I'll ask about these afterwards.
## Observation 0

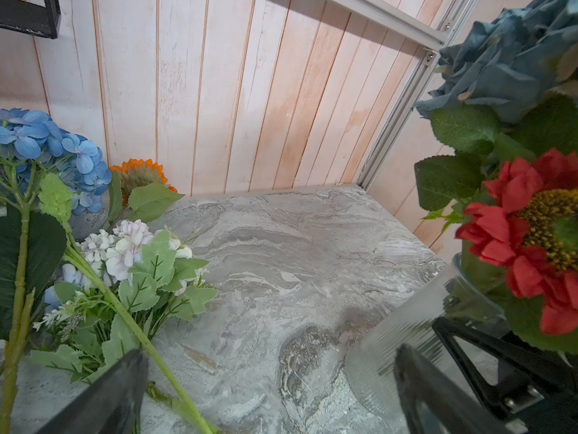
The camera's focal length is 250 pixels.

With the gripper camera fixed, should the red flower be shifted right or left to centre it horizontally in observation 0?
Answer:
Left.
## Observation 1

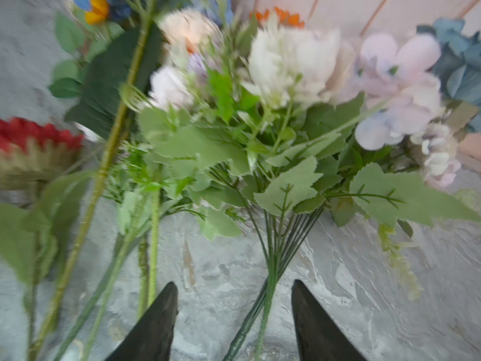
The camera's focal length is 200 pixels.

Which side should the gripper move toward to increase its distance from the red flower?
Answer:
Right.
